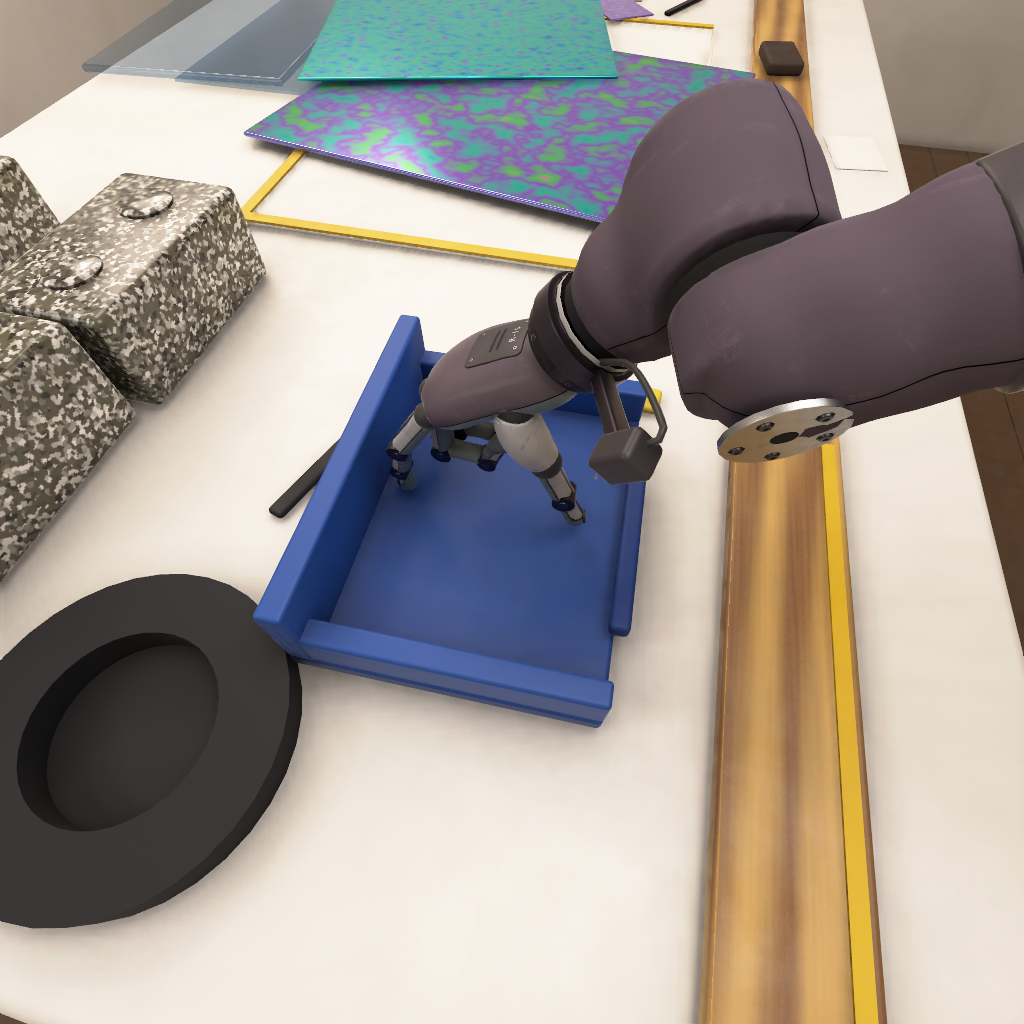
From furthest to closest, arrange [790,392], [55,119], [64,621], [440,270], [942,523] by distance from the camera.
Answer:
[55,119] > [440,270] > [942,523] > [64,621] > [790,392]

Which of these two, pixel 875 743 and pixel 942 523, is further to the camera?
pixel 942 523

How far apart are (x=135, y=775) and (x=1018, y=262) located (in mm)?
497

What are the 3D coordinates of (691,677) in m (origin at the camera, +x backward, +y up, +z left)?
(-0.393, -0.117, -0.127)

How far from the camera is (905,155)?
7.409 feet

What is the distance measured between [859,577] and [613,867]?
284 millimetres

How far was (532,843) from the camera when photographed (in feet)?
1.112

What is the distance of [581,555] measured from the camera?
42.5 cm

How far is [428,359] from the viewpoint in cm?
49.1

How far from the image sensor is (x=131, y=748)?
36.9 centimetres

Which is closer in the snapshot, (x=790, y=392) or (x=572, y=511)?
(x=790, y=392)

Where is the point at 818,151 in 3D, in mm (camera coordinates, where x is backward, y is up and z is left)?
(-203, 131, -112)

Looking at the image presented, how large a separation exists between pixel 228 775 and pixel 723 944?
0.972 ft

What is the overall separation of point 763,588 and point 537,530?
0.173 m

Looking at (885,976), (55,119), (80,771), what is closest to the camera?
(885,976)

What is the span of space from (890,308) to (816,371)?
25 mm

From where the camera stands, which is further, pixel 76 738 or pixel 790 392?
pixel 76 738

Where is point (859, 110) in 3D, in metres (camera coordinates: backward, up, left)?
(-0.860, 0.621, -0.537)

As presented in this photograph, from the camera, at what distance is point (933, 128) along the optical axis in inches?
88.22

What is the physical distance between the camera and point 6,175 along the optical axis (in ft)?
1.943

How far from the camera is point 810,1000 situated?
286mm

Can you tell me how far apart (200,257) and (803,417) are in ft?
1.879

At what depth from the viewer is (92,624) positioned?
389 millimetres
